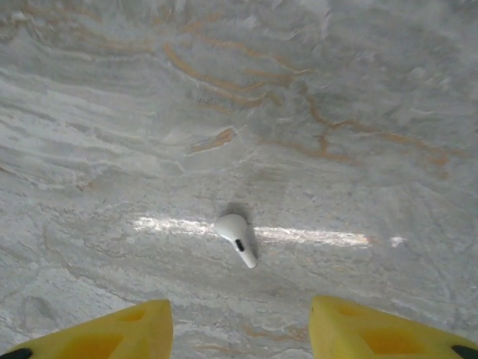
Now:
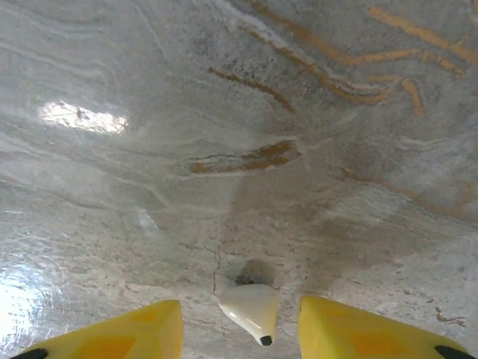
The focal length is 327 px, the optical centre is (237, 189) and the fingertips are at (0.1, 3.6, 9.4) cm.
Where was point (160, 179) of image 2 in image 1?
[180, 157]
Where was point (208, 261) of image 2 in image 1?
[208, 206]
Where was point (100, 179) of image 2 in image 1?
[155, 162]
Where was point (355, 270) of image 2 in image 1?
[288, 202]
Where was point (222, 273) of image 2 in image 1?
[217, 214]
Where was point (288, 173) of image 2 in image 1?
[234, 144]
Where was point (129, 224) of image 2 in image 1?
[168, 186]
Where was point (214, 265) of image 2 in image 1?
[212, 209]
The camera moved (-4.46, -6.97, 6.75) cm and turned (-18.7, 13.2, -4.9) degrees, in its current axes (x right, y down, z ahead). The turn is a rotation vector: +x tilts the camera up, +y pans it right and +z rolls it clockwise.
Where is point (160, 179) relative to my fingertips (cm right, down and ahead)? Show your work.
Same point in image 1: (180, 157)
Lens distortion: small
Corrected for the turn = (180, 157) rotated by (18.7, -13.2, 4.9) degrees = (96, 24)
Disparity in y = 24 - 179 = -155 px
Pixels from centre = 24 - 189 = -165 px
Depth = (focal length · move down - pixels from centre · move ahead) / disparity = (327 · (-6.97) - (-165) · 6.75) / (-155) = (-2279.19 - (-1113.75)) / (-155) = -1165.44 / (-155) = 7.5 cm
Right of the camera = (x - centre x) · depth / focal length = (160 - 237) · 7.5 / 327 = -1.8 cm
Down from the camera = (y - centre y) · depth / focal length = (179 - 189) · 7.5 / 327 = -0.2 cm
From the fingertips = (right, down, depth) - fingertips = (-1.8, -0.2, 7.5) - (0.1, 3.6, 9.4) = (-1.9, -3.8, -1.9) cm
Between the fingers? no
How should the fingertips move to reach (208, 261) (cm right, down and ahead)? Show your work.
Same point in image 1: (208, 206)
Lens distortion: small
Corrected for the turn = (208, 206) rotated by (18.7, -13.2, 4.9) degrees = (129, 88)
Disparity in y = 88 - 261 = -173 px
Pixels from centre = 88 - 189 = -101 px
Depth = (focal length · move down - pixels from centre · move ahead) / disparity = (327 · (-6.97) - (-101) · 6.75) / (-173) = (-2279.19 - (-681.75)) / (-173) = -1597.44 / (-173) = 9.2 cm
Right of the camera = (x - centre x) · depth / focal length = (208 - 237) · 9.2 / 327 = -0.8 cm
Down from the camera = (y - centre y) · depth / focal length = (261 - 189) · 9.2 / 327 = 2.0 cm
From the fingertips = (right, down, depth) - fingertips = (-0.8, 2.0, 9.2) - (0.1, 3.6, 9.4) = (-0.9, -1.6, -0.2) cm
Between the fingers? maybe
